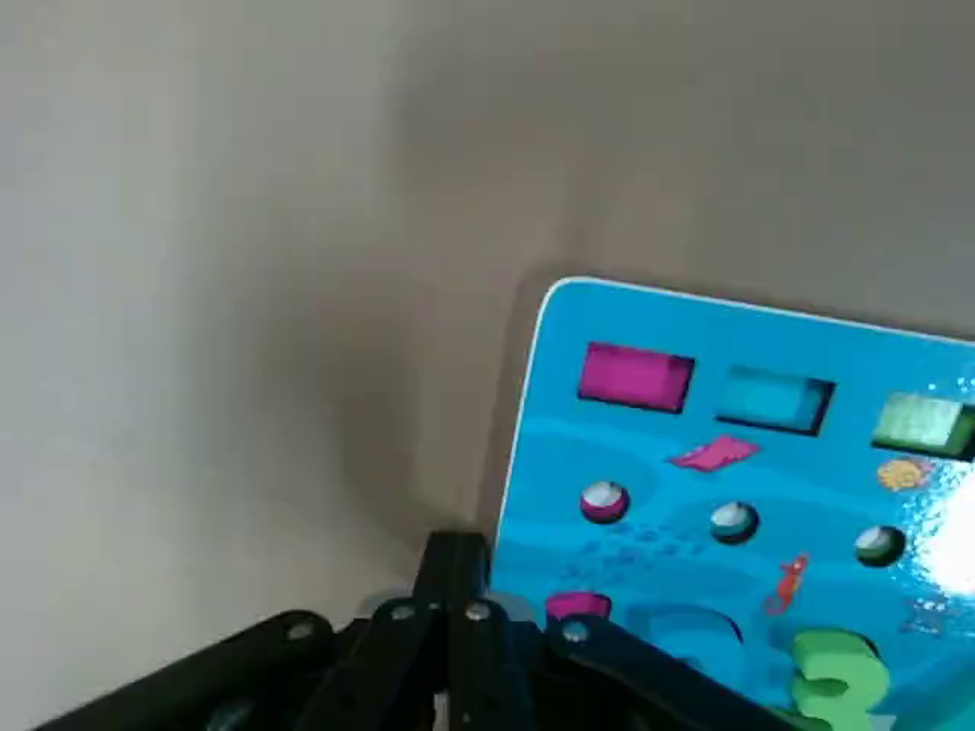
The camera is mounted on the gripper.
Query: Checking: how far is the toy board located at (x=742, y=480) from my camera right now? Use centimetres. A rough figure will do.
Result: About 14 centimetres
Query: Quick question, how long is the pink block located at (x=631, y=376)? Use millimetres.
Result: About 24 millimetres
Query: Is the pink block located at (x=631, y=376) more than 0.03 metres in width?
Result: Nope
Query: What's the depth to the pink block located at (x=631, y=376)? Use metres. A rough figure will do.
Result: About 0.13 metres
